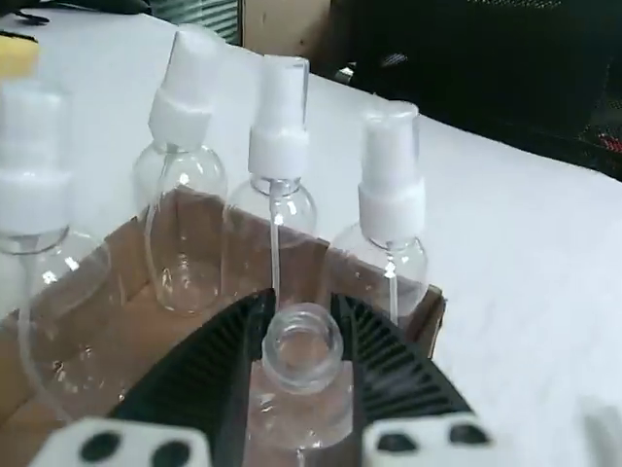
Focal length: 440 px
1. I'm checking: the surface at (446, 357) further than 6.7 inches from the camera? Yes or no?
Yes
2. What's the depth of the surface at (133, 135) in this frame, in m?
Roughly 0.393 meters
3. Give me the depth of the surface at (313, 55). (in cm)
Roughly 150.1 centimeters
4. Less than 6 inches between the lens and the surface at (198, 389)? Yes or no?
Yes
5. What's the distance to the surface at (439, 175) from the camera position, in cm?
Roughly 41.2 centimeters
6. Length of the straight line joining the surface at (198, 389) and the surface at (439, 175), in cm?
Roughly 36.2 centimeters
